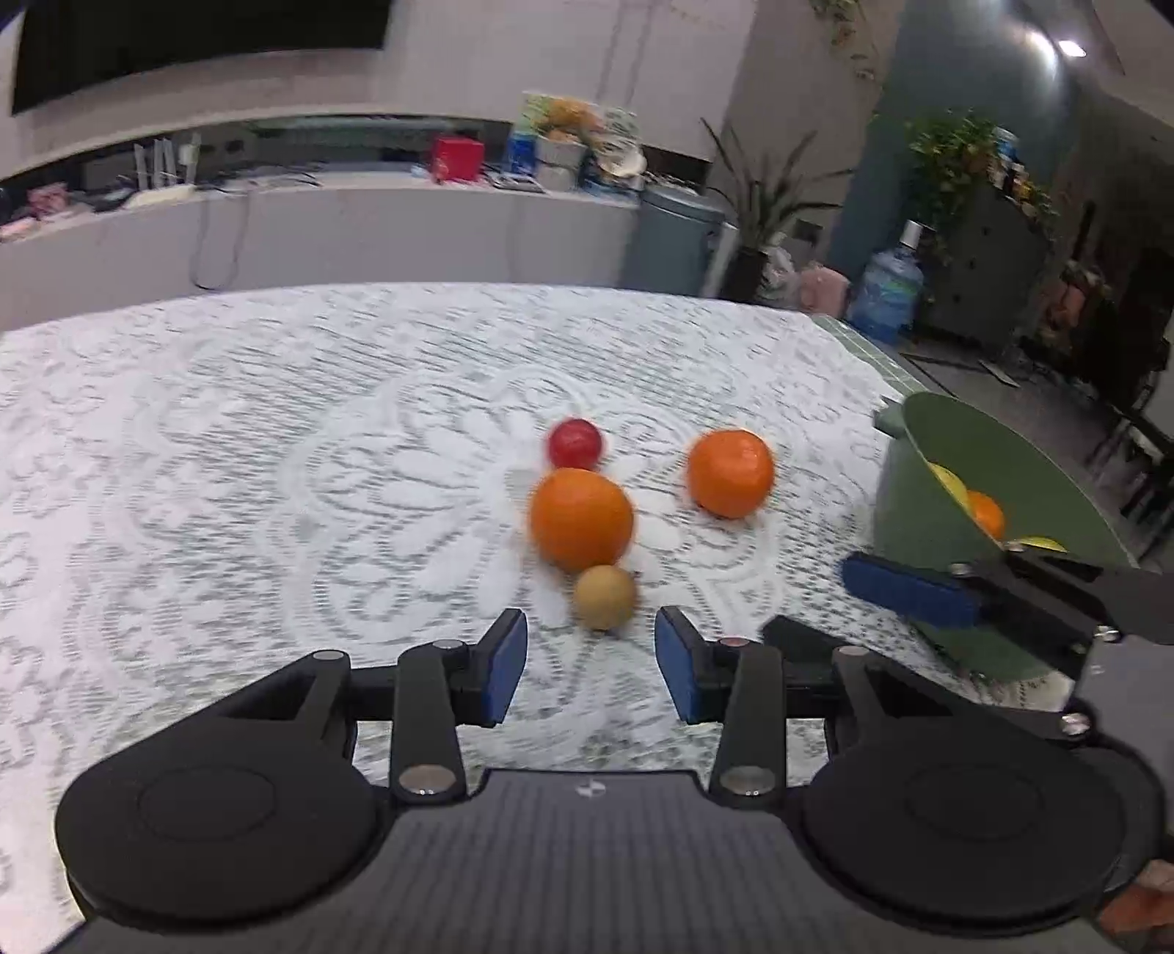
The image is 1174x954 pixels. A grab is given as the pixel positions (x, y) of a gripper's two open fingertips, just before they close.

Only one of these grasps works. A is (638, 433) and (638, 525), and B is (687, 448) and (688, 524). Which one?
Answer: B

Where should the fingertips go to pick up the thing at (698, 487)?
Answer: [[650, 472], [787, 511]]

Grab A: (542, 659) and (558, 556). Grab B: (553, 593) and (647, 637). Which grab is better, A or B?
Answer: B

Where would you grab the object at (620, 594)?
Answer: [[528, 600], [671, 614]]

